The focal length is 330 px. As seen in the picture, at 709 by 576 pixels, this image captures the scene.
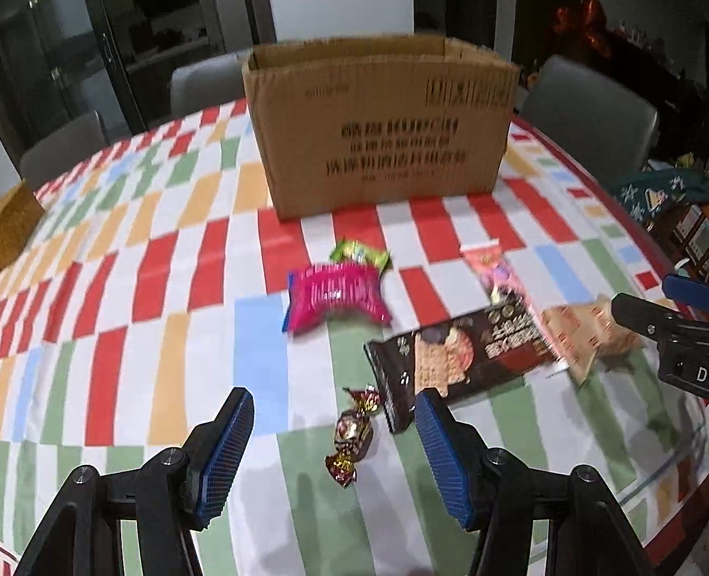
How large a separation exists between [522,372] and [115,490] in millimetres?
216

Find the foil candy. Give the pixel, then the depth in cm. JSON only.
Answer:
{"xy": [353, 435], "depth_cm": 16.5}

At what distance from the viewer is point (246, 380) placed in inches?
8.15

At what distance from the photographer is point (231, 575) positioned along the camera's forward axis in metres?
0.12

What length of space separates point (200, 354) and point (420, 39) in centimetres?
40.4

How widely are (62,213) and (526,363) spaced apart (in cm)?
69.5

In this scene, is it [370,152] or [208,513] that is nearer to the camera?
[208,513]

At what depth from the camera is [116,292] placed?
0.869 feet

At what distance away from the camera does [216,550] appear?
133 mm

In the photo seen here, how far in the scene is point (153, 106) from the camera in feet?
8.33

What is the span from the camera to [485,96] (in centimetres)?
23.0

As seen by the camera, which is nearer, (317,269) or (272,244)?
(317,269)

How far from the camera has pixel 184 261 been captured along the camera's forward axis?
283 millimetres

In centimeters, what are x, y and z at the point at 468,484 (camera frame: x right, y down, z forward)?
(3.0, 4.9, 6.7)

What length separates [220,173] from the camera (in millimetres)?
385

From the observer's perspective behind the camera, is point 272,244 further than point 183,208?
No

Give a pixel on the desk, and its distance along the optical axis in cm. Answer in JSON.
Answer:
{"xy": [126, 332], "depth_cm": 23.4}

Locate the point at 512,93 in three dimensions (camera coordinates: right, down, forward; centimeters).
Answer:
(14.4, -17.7, 22.9)

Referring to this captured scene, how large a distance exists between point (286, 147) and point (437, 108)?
0.13m
